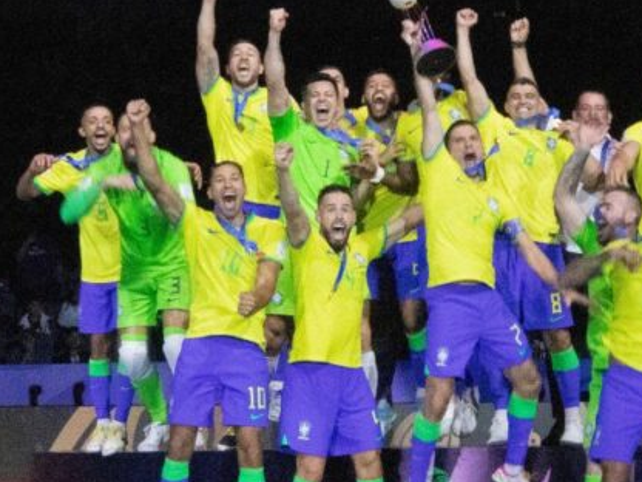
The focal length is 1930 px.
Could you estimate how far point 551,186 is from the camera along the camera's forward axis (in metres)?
10.5

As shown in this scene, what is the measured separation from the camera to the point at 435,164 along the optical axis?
978 cm

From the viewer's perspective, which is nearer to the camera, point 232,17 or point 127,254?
point 127,254

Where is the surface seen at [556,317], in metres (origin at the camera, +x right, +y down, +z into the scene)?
(1.27, 0.41, 10.40)

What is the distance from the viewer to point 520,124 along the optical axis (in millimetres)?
10521

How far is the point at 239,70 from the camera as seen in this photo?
10.5 meters

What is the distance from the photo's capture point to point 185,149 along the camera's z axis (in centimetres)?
1932

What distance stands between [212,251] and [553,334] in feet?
6.64

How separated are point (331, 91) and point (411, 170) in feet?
2.08

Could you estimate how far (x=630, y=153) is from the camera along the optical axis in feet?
32.5

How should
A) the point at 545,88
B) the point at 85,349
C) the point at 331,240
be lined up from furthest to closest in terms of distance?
the point at 545,88 → the point at 85,349 → the point at 331,240

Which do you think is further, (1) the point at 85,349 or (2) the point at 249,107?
(1) the point at 85,349

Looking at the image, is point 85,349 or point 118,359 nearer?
point 118,359

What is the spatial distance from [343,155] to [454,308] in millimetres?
1360

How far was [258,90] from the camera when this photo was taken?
10.9 m

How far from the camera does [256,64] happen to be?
10572 millimetres

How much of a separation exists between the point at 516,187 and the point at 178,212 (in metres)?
1.79

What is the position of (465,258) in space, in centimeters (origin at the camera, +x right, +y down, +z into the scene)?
(72, 9, 973)

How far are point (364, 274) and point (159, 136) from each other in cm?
1001

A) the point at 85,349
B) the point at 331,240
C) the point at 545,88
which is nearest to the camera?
the point at 331,240

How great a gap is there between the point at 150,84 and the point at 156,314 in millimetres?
9289

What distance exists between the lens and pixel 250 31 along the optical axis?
20.1 meters

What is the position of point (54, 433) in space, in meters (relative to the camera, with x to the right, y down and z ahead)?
(-1.76, 1.27, 13.12)
